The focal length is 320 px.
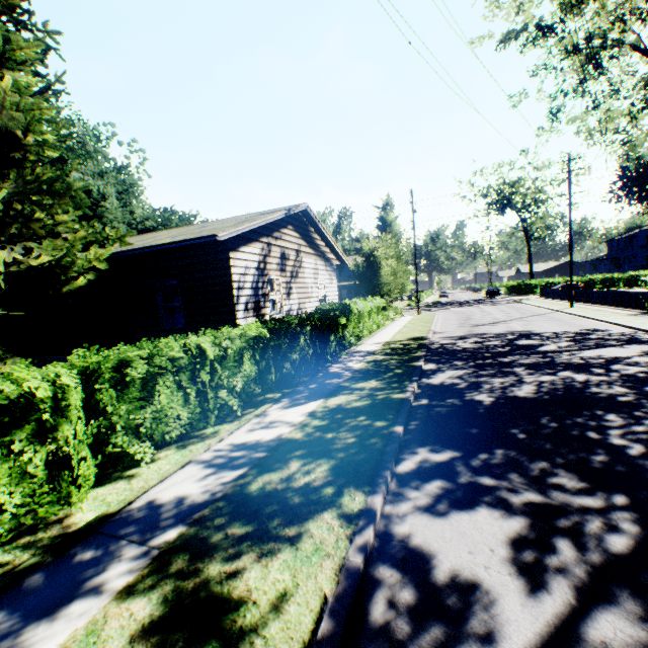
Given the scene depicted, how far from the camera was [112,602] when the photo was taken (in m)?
2.90

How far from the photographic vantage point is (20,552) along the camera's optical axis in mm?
3777

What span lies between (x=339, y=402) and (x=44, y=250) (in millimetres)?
8566

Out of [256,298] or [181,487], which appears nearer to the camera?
[181,487]

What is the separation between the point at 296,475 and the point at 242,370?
3.63 m

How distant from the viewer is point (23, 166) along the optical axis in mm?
9273

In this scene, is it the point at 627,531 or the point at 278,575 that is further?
the point at 627,531

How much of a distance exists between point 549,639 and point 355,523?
5.91 ft

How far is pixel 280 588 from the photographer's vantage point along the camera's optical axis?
114 inches

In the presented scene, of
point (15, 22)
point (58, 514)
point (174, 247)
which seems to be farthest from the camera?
point (15, 22)

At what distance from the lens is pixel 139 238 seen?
1484 centimetres

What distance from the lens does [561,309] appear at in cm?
2530

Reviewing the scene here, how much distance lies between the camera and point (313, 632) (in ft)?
8.20

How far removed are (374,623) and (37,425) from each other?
14.4 ft

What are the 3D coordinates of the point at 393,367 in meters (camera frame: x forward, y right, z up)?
(10.91, 2.34, -1.45)

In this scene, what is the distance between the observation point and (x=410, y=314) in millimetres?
32719

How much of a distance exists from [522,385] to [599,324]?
13.0 m

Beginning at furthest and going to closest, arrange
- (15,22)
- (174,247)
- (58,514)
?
(15,22) → (174,247) → (58,514)

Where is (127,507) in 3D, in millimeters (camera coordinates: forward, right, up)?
(4305, -2616, -2442)

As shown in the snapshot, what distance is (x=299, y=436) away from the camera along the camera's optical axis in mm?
6039

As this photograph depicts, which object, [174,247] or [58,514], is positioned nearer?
[58,514]

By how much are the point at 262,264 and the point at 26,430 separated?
335 inches

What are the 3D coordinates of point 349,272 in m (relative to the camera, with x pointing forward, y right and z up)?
(61.34, 4.89, 9.68)
